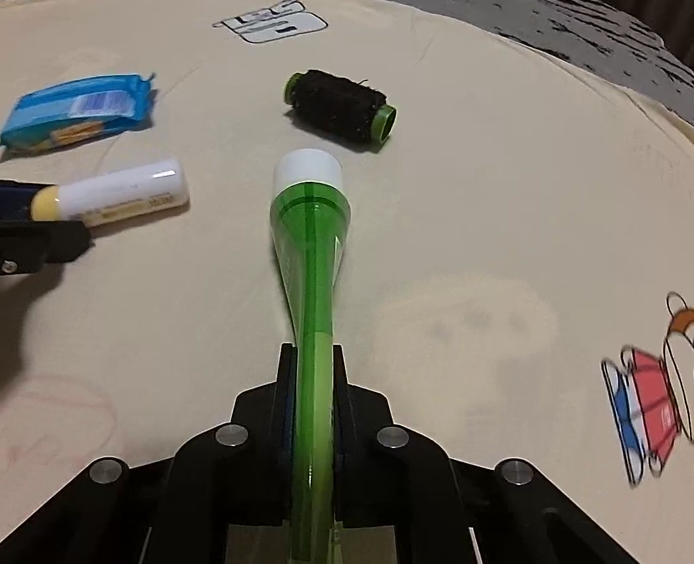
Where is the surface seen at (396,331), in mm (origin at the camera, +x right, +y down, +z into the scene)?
(17, 17, 138)

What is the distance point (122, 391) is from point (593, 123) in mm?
319

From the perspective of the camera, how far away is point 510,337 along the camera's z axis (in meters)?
0.142

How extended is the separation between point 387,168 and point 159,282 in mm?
110

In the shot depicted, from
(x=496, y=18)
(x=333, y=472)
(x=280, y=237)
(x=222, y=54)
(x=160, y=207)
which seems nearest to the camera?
(x=333, y=472)

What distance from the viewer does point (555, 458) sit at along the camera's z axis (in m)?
0.119

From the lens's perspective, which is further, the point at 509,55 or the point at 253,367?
the point at 509,55

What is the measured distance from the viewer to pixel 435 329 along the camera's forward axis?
14.0 cm

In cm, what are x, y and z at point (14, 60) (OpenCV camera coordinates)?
(-27.1, -18.2, 21.3)

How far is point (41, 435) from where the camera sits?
0.317ft

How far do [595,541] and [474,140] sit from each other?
7.69 inches

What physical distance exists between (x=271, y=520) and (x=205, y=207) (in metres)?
0.124

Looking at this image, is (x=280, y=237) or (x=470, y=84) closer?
(x=280, y=237)

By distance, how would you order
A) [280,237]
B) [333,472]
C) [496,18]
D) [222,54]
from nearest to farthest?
[333,472], [280,237], [222,54], [496,18]

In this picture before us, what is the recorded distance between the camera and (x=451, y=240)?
16.3 centimetres

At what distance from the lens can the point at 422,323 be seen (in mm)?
140

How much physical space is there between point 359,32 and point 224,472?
28.7cm

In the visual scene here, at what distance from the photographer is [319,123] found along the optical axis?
18.5cm

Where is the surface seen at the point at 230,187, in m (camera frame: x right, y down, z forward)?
(-0.048, -0.039, 0.161)

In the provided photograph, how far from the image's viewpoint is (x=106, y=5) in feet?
0.873

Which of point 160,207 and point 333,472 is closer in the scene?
point 333,472

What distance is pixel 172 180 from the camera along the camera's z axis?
5.65 inches

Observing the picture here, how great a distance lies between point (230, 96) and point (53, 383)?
0.167m
